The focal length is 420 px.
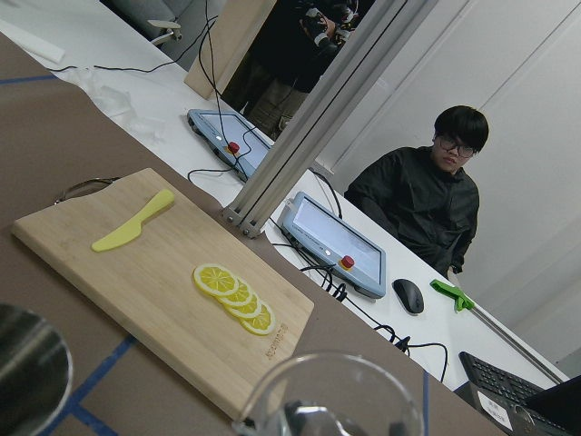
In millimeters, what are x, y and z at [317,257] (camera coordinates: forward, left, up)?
(950, -58, -93)

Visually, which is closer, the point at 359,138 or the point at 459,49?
the point at 459,49

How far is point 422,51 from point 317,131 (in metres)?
1.951

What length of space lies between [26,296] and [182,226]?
0.218m

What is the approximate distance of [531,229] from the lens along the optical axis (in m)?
2.453

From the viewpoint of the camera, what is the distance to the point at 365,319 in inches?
36.20

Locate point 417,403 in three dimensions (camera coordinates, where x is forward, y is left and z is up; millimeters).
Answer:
(636, -190, -284)

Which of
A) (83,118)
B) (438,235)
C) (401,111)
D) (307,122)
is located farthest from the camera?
(401,111)

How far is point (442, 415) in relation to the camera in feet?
2.145

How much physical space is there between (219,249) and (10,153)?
28.6cm

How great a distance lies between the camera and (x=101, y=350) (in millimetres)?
406

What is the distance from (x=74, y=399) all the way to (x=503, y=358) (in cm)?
117.1

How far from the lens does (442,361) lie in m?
0.975

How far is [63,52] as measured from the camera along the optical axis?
38.46 inches

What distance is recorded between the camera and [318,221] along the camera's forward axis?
1066mm

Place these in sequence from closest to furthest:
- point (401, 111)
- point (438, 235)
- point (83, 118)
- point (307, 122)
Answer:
point (307, 122) → point (83, 118) → point (438, 235) → point (401, 111)

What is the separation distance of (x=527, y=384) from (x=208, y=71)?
4.117 feet

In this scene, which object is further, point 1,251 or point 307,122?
point 307,122

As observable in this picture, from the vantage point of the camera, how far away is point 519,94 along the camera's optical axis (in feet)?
7.263

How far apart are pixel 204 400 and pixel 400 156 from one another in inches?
56.45

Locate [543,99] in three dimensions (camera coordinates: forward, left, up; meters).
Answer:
(2.196, -1.320, 0.614)

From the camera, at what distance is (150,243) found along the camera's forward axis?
523 mm
